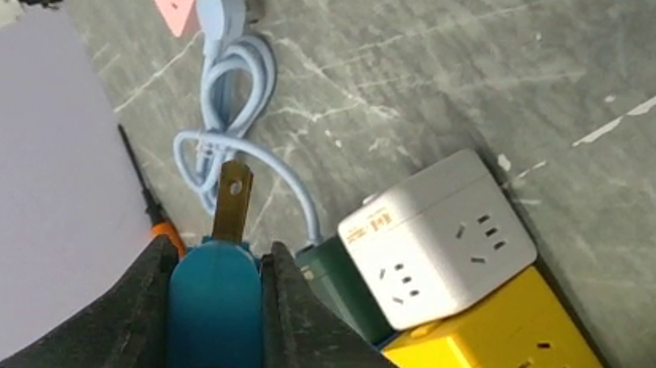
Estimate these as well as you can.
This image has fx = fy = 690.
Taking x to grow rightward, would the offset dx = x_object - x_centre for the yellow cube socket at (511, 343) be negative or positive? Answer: positive
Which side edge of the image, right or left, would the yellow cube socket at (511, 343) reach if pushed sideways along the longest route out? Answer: left
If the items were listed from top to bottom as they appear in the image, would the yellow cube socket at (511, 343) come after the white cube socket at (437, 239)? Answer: yes
